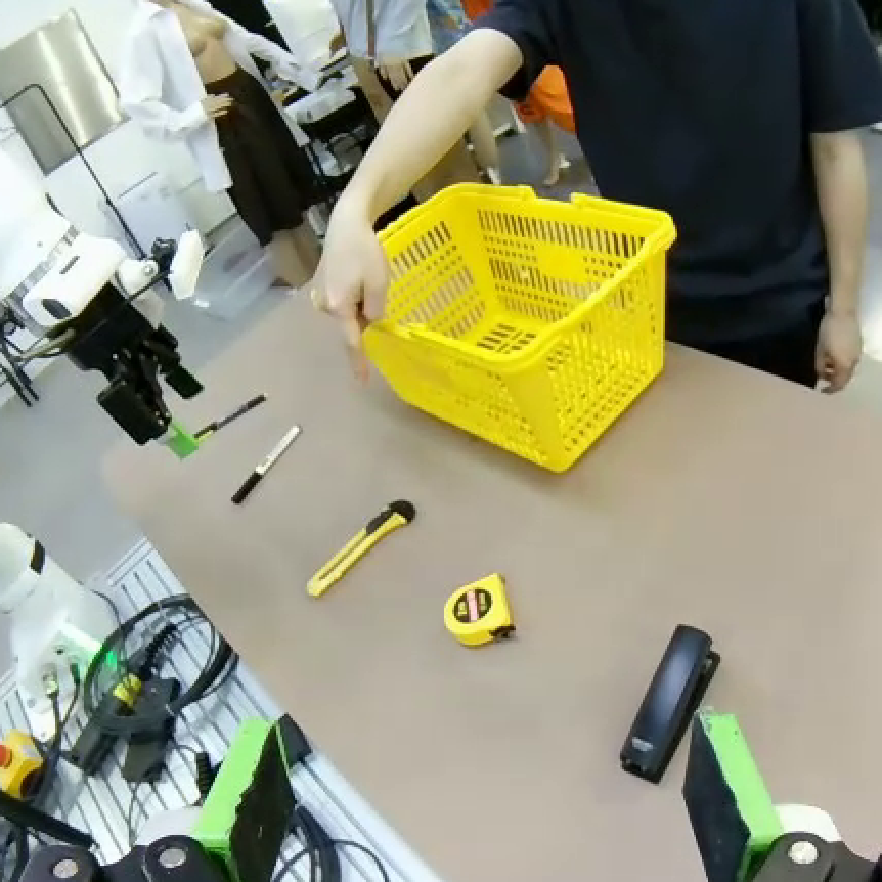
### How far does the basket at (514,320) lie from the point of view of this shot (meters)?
about 0.965 meters

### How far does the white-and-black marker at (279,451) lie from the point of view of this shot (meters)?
about 0.957 meters

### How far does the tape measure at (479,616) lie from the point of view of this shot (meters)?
about 0.656 meters

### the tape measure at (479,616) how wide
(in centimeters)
about 5.9 centimeters

